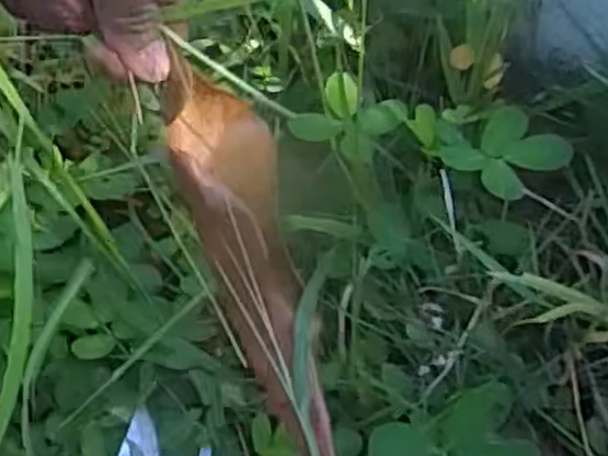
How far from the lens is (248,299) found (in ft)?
0.908

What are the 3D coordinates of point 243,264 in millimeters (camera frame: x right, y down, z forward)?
(-21, 12, 278)

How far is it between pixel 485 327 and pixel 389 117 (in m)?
0.098

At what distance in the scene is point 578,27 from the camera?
1.342 ft

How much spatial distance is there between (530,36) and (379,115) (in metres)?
0.115

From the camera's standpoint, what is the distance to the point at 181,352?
1.194 feet

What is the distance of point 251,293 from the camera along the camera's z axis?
27.6 cm

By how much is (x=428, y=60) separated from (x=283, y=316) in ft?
0.640

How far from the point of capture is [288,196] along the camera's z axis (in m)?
0.355

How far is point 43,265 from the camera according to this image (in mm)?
375

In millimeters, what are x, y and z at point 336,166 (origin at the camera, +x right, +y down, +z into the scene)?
(13, -26, 355)

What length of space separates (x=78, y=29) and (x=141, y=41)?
2.6cm

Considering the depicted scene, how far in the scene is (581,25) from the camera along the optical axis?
1.334 feet

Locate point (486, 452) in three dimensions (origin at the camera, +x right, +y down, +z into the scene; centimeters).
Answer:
(5.9, 7.4, 29.2)

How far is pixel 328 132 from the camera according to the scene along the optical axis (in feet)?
1.186

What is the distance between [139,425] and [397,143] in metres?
0.163

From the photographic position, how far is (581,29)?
16.09 inches
